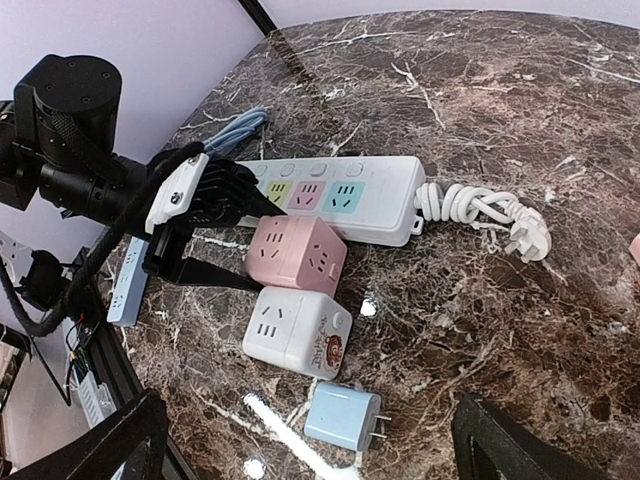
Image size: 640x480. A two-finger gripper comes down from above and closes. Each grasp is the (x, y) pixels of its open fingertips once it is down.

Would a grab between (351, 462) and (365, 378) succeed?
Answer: Yes

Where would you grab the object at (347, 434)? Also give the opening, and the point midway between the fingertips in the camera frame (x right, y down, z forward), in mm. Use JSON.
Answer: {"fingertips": [[299, 407], [403, 426]], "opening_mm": 84, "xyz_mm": [27, 128, 225]}

